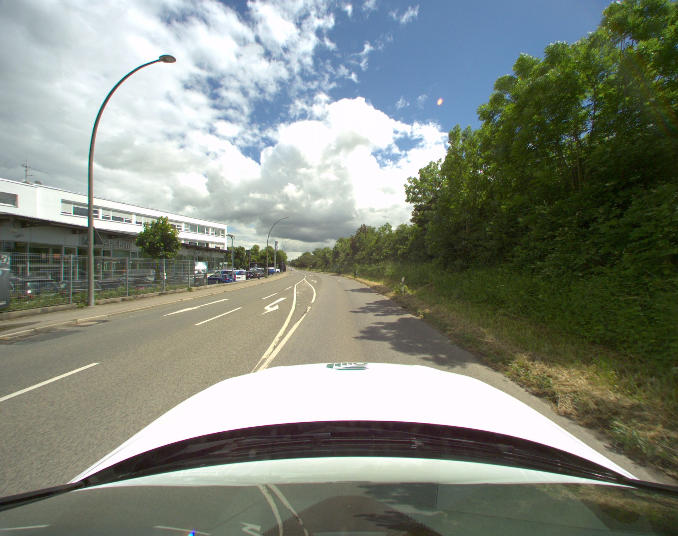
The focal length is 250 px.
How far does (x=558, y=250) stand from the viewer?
6.31 meters

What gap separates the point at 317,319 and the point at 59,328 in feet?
23.7

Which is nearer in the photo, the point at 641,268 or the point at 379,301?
the point at 641,268

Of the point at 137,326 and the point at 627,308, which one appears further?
the point at 137,326

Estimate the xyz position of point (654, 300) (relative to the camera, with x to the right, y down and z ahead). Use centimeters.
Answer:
(474, 51, 387)

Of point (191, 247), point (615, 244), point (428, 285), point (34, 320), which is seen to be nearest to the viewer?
point (615, 244)

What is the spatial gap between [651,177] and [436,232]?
24.0ft

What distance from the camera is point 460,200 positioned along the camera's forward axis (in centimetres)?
1123

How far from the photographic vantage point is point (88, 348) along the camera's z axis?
5.13m

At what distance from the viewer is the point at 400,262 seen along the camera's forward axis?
22472 mm

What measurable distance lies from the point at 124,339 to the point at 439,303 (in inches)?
356

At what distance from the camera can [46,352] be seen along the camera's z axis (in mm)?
4851

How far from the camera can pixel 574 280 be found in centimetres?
560

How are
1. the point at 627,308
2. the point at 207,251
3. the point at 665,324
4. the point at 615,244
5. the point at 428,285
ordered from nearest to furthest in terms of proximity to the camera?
the point at 665,324 < the point at 627,308 < the point at 615,244 < the point at 428,285 < the point at 207,251

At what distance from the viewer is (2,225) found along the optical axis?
17.3 metres

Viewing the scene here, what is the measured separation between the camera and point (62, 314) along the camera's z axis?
8753 mm

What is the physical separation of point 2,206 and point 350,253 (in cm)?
5137

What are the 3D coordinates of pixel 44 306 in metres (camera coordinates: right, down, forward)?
(-10.70, 1.39, 9.05)

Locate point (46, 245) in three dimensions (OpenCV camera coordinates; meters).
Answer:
(-27.81, -1.90, 23.70)

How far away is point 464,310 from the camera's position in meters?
7.32

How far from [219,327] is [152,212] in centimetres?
4463

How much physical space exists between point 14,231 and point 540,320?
96.5ft

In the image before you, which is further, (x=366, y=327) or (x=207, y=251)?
(x=207, y=251)
